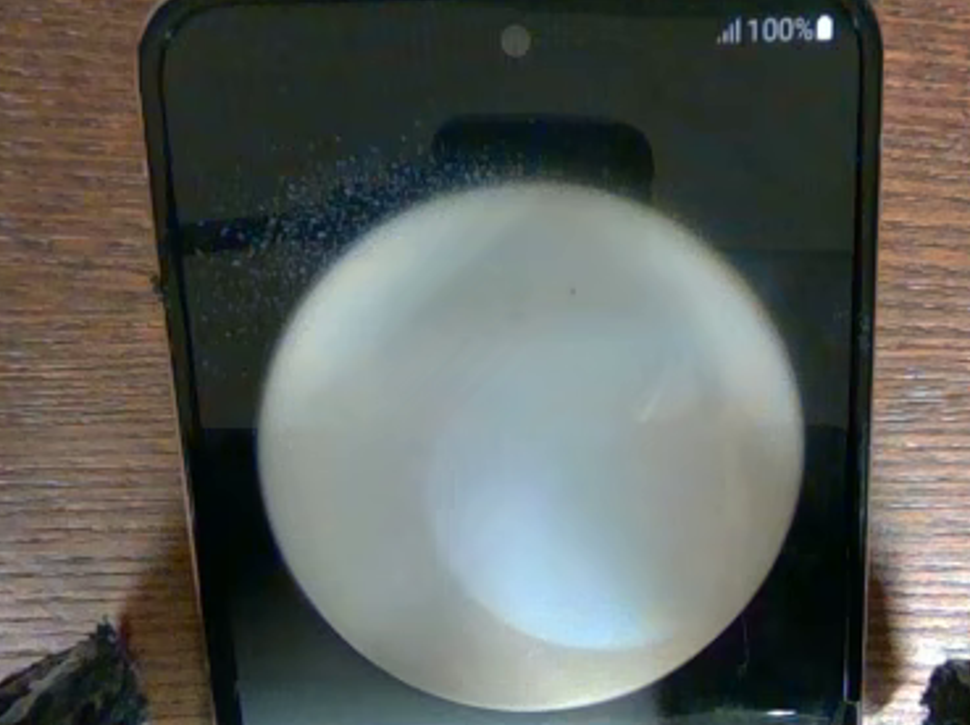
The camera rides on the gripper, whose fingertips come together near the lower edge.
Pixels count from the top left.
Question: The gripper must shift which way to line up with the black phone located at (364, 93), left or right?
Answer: left

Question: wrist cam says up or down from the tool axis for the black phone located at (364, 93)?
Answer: up

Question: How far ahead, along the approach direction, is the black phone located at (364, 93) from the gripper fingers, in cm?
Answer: 1.5

